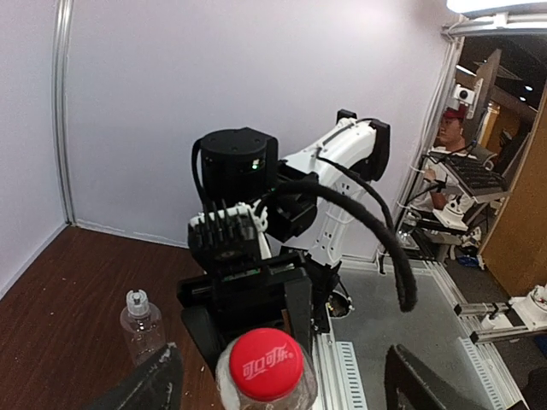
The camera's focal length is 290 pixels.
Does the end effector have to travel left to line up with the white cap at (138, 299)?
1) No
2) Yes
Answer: 2
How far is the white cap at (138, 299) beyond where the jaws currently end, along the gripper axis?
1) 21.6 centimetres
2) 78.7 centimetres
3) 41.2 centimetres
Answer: 1
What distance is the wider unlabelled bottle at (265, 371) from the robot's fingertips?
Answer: 0.8 centimetres
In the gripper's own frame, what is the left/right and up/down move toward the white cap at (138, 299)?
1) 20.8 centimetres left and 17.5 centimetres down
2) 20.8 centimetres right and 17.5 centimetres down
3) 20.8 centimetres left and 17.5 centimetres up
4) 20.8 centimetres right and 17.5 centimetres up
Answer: 1
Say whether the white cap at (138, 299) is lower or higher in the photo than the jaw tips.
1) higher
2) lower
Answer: 1
